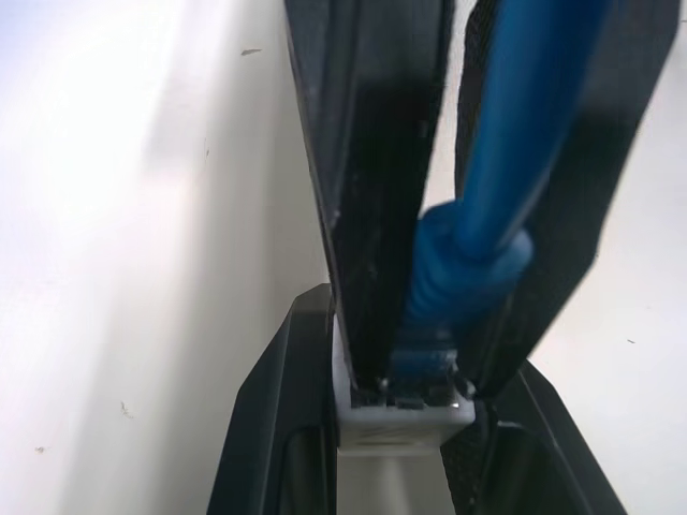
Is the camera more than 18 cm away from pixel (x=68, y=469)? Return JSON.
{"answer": false}
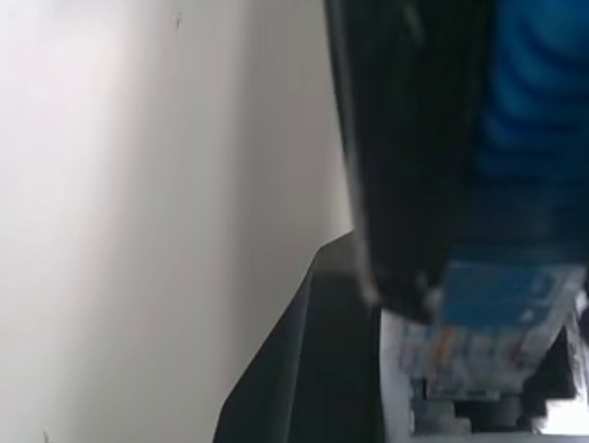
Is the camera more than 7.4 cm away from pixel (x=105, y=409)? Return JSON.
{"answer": true}
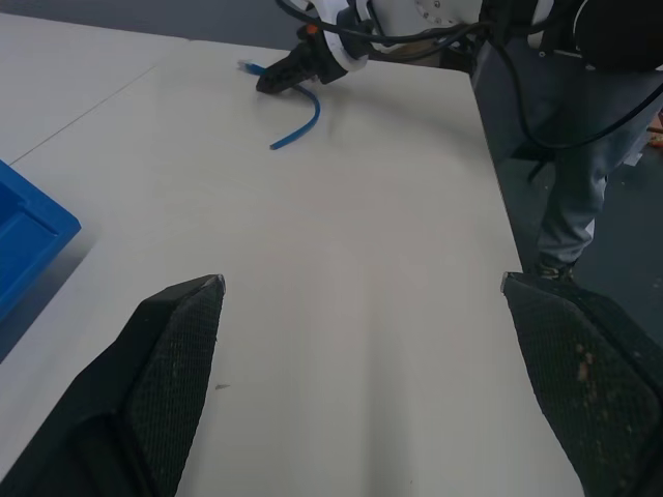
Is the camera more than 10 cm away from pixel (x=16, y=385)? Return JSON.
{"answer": true}
